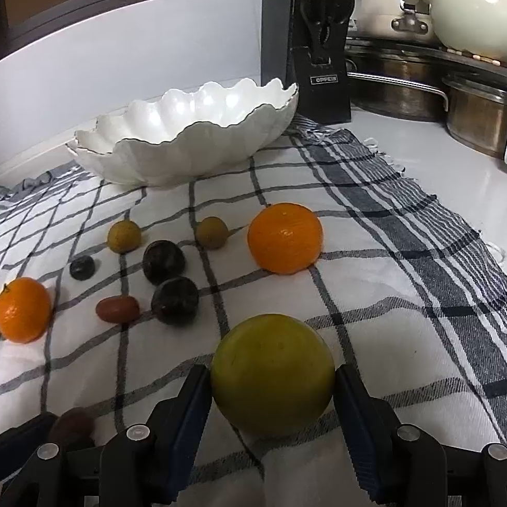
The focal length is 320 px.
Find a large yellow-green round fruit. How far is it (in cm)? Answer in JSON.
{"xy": [273, 375], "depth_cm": 10.0}
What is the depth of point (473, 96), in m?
0.29
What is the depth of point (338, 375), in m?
0.11
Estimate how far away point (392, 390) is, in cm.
13.1
